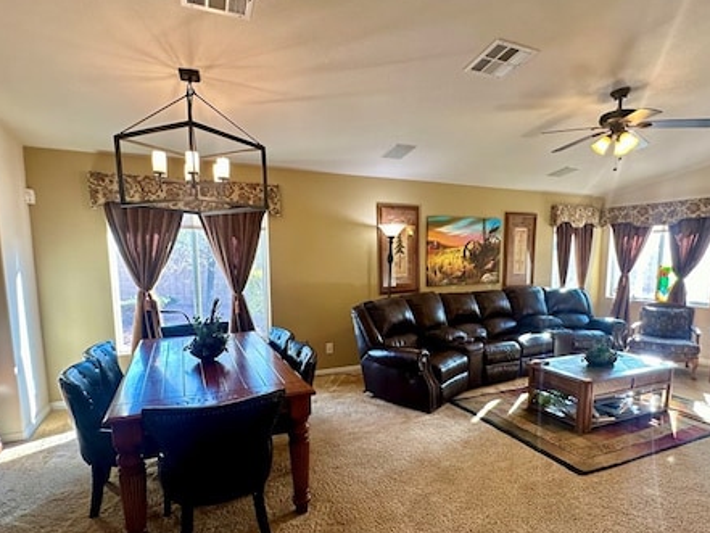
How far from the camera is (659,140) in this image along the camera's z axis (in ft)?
15.8

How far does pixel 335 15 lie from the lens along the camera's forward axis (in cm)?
258

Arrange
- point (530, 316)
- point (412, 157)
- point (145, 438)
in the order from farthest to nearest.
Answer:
point (530, 316)
point (412, 157)
point (145, 438)

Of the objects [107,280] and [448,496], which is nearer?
[448,496]

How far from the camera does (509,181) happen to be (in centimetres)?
610

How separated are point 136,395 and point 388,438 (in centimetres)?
195

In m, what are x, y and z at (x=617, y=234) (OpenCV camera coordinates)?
(4.19, -0.48, 6.67)

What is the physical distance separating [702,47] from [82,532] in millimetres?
4984

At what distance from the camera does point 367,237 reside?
18.2 feet

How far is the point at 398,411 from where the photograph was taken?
156 inches

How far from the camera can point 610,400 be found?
3.82m

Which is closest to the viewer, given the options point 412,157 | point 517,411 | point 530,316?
point 517,411

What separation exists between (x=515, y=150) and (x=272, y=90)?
2910 mm

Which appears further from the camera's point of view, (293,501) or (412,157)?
(412,157)

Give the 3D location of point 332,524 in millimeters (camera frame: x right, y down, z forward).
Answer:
(-123, 1462, 2276)

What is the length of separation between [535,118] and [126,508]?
4343 mm

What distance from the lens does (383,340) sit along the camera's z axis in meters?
4.62

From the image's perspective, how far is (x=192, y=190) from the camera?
8.42 ft

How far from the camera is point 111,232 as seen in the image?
4.36 m

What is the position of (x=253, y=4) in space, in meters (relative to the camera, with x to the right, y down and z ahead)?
(-0.52, -1.36, 2.46)

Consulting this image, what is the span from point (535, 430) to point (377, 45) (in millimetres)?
3126

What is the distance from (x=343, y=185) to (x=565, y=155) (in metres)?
2.73
